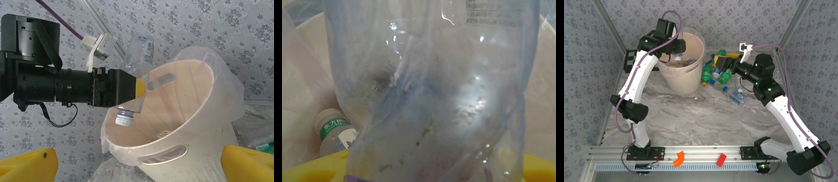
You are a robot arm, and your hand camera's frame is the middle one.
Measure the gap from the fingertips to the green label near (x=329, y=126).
The gap between the jaw tips and the green label near (x=329, y=126) is about 0.23 metres.
